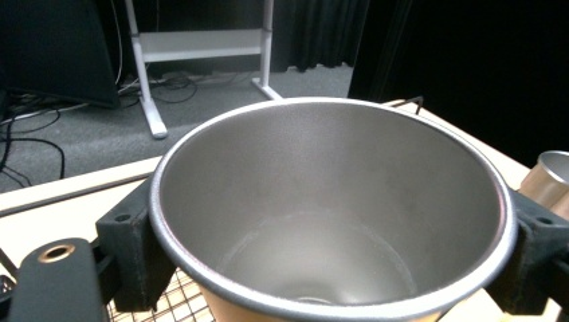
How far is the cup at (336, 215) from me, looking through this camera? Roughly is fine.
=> roughly 12 cm
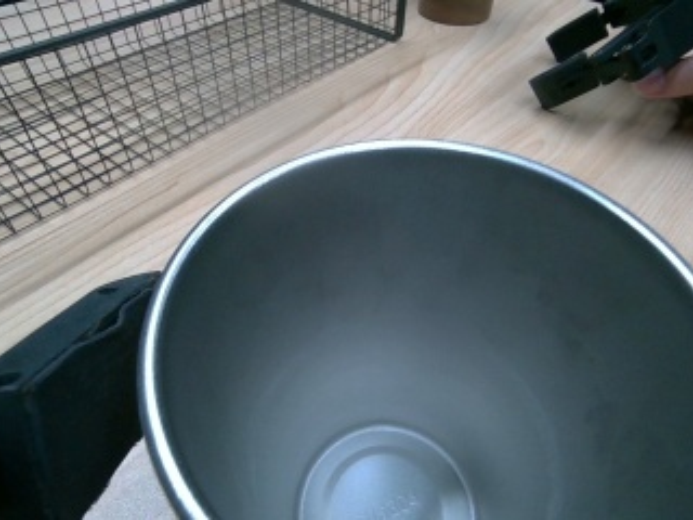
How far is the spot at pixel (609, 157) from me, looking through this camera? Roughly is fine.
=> roughly 29 cm
